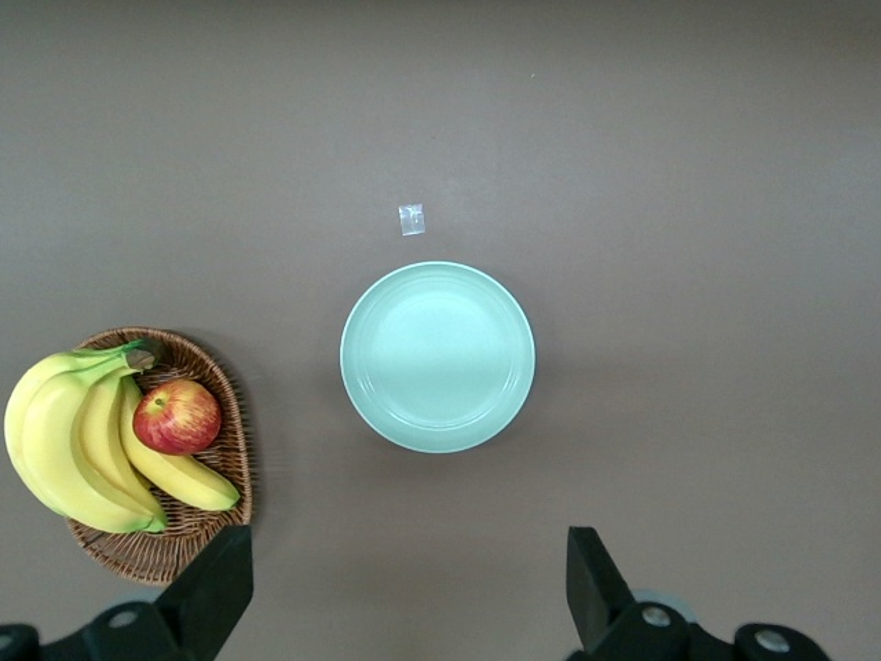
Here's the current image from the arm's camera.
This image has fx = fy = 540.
end effector lateral offset to the small white tag seen at 410,219: left: 25mm
fingertip-to-pale mint-green plate seen at 438,357 lateral offset: right: 3mm
the small white tag seen at 410,219 distance along gripper axis: 399mm
Aim at the small white tag seen at 410,219 image vertical direction: up
